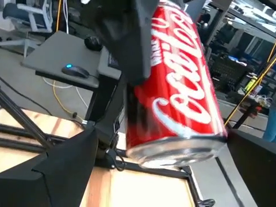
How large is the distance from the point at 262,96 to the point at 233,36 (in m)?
1.37

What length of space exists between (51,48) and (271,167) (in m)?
1.19

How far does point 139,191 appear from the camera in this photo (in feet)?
2.02

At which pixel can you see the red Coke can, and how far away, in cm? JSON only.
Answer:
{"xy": [177, 86], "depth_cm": 10.1}

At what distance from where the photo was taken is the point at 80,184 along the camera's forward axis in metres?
0.09

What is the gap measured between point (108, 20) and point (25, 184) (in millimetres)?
115

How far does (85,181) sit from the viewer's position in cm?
9.1

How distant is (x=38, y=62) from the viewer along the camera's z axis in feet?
2.97

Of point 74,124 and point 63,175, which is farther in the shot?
point 74,124

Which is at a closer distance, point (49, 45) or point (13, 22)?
point (49, 45)

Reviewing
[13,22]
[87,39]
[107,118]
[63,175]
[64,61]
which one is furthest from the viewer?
[13,22]

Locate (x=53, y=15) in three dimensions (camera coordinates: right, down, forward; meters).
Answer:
(-1.101, -1.159, 2.489)

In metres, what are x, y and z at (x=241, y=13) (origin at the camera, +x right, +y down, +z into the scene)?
(1.850, -1.615, 3.164)

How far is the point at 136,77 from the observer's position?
0.11 m

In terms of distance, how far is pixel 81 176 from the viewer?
0.283ft

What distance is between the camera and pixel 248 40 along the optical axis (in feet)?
10.96

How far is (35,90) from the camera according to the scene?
216.4 cm

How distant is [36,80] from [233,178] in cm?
269.8
